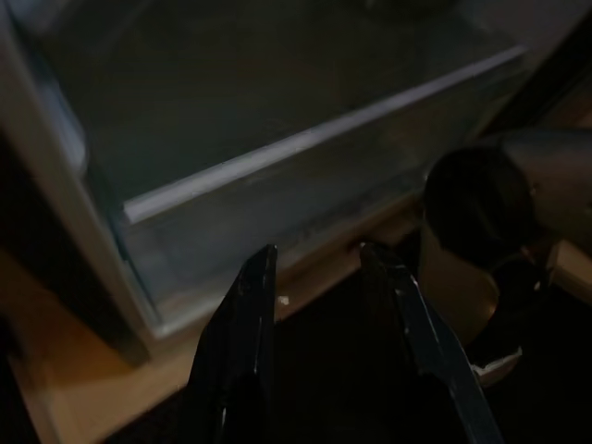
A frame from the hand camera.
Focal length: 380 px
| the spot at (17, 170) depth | 177 millimeters |
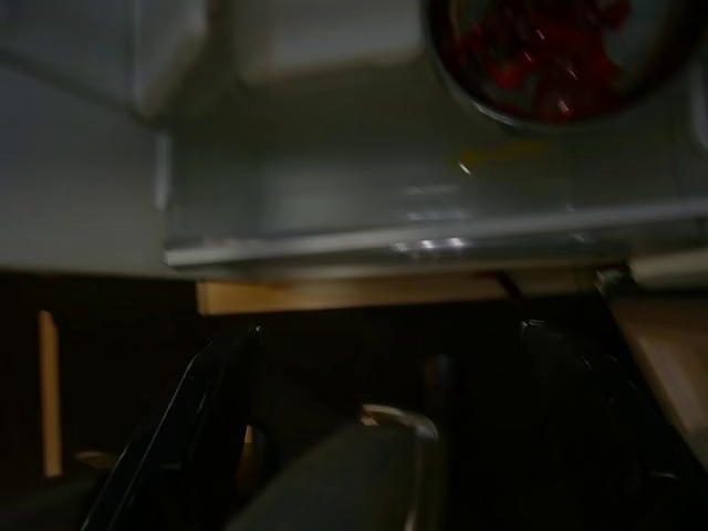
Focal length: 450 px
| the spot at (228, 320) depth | 793 millimeters |
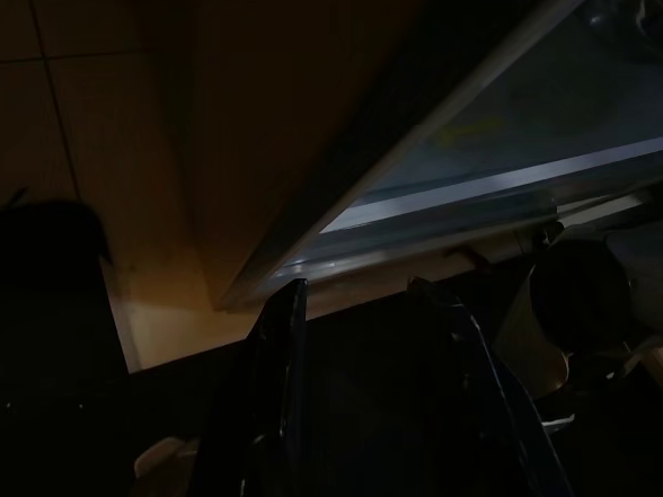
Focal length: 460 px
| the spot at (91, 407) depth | 528 millimeters |
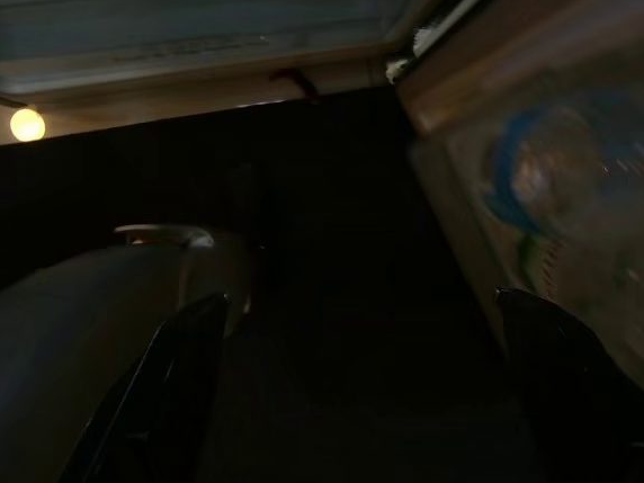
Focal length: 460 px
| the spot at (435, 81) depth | 488 millimeters |
